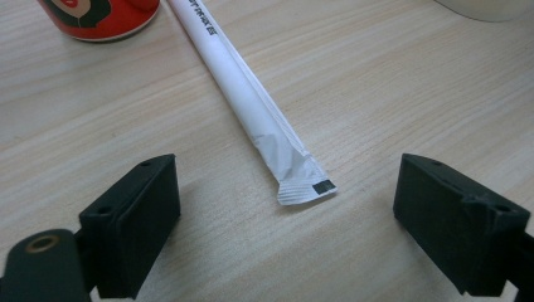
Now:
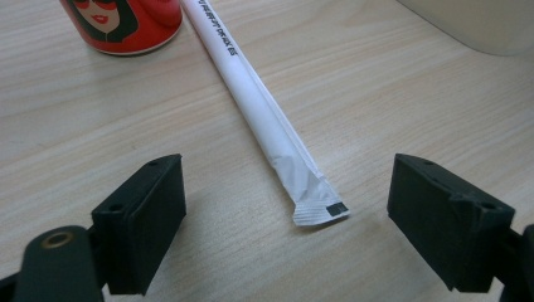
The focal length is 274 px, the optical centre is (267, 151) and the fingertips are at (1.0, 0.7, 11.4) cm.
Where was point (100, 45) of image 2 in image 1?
[74, 32]
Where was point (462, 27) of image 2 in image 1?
out of view
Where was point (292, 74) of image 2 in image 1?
[276, 52]
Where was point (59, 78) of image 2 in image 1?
[34, 68]
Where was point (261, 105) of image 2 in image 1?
[242, 84]
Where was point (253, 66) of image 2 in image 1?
[235, 45]
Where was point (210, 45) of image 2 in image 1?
[189, 26]
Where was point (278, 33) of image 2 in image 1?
[261, 10]
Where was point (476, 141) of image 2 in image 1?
[468, 111]
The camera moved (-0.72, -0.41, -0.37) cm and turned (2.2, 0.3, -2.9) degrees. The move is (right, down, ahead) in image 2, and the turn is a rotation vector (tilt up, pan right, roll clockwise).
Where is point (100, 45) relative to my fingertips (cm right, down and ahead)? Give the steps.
Same point in image 1: (74, 32)
Lens distortion: small
Without the rotation = (74, 32) rotated by (-2.2, -0.3, 2.9) degrees = (81, 34)
Shift in x = 81 - 100 = -19 px
Pixels from centre = 81 - 267 = -186 px
Depth = (focal length * move right - pixels from centre * move ahead) / shift = (274 * (-0.72) - (-186) * (-0.37)) / (-19) = (-197.28 - 68.82) / (-19) = -266.1 / (-19) = 14.0 cm
Right of the camera = (x - centre x) * depth / focal length = (100 - 267) * 14.0 / 274 = -8.5 cm
Down from the camera = (y - centre y) * depth / focal length = (45 - 151) * 14.0 / 274 = -5.4 cm
Offset = (right, down, depth) - fingertips = (-8.5, -5.4, 14.0) - (1.0, 0.7, 11.4) = (-9.5, -6.1, 2.6) cm
Between the fingers? no
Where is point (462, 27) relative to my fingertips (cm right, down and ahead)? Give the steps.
Same point in image 1: out of view, so can't triangulate
Estimated depth: about 16.2 cm
Right of the camera: about 11.7 cm
Down from the camera: about -7.4 cm
Offset = (right, down, depth) - fingertips = (11.7, -7.4, 16.2) - (1.0, 0.7, 11.4) = (10.7, -8.1, 4.8) cm
Between the fingers? no
